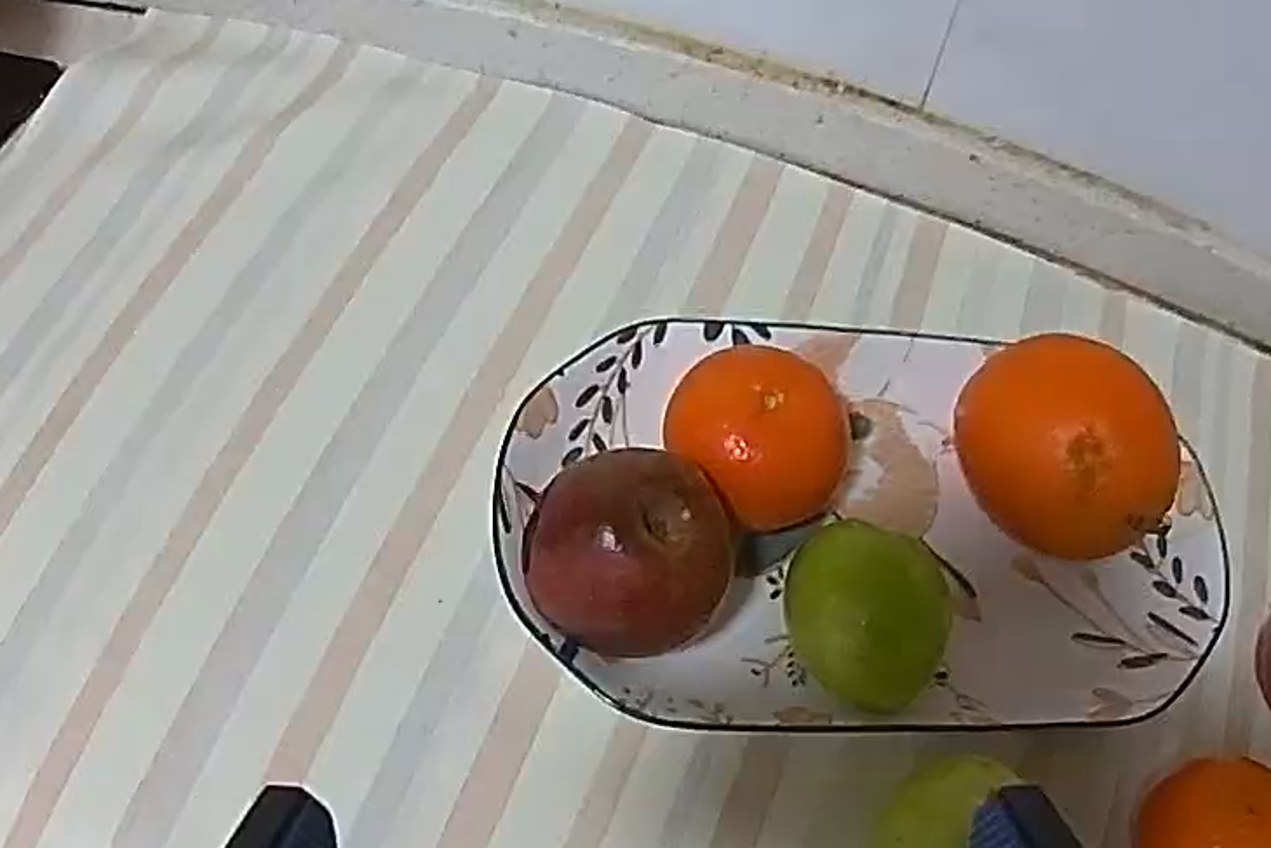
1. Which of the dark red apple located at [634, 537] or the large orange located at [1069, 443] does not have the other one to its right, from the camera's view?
The large orange
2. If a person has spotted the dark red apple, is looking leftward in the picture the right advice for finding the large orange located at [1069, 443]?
No
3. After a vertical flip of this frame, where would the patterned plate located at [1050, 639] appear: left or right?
Right
